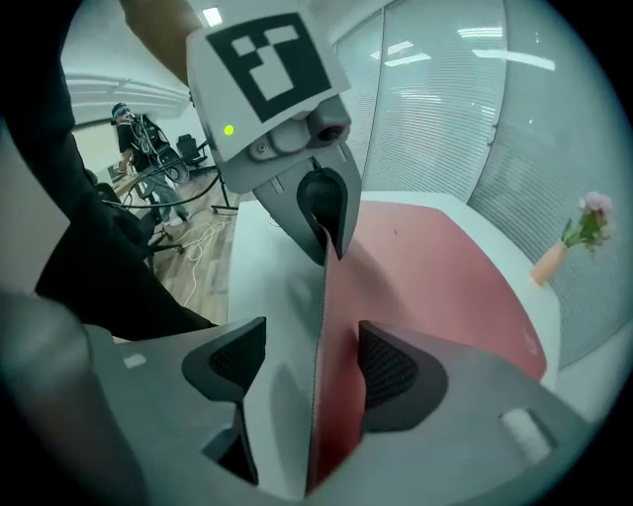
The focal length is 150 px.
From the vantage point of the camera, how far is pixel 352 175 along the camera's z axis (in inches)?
4.98

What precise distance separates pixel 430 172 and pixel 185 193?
3316 millimetres

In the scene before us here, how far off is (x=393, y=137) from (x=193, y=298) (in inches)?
75.17

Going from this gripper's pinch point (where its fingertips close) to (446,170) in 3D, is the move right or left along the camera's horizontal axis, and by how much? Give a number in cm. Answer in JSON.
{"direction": "right", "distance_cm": 79.1}

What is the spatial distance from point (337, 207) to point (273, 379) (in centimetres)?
16.5

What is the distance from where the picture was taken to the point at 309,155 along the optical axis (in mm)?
102

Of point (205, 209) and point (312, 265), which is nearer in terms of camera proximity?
point (312, 265)

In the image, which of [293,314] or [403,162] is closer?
[293,314]

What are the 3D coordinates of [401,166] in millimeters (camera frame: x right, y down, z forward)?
(668, -654, 1000)

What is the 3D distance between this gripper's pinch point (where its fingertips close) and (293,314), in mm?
40

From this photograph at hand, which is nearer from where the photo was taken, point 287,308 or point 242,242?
point 287,308

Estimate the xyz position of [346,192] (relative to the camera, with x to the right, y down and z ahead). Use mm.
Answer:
(27, -52, 130)

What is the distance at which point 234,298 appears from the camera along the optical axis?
5.80 inches

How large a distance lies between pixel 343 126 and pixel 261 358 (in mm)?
158

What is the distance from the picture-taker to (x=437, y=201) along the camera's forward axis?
389 mm

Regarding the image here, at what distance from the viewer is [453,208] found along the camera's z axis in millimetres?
370

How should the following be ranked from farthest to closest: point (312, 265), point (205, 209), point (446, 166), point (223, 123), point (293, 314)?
point (205, 209)
point (446, 166)
point (312, 265)
point (293, 314)
point (223, 123)

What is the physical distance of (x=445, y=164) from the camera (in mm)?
660

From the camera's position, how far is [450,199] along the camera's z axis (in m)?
0.42

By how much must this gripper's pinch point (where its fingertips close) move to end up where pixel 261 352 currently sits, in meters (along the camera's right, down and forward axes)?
(-0.028, 0.012, -0.027)

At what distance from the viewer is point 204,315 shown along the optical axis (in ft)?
2.39

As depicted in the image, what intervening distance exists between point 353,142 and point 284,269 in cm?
188.3

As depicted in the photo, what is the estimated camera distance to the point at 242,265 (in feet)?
0.60

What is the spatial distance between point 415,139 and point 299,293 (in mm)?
1257

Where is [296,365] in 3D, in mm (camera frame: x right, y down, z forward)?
(-17, 98, 106)

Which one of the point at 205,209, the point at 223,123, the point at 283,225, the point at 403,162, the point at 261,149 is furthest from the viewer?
the point at 205,209

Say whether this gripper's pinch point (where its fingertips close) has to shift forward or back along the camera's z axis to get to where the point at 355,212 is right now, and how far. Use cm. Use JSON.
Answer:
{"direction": "forward", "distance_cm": 3.6}
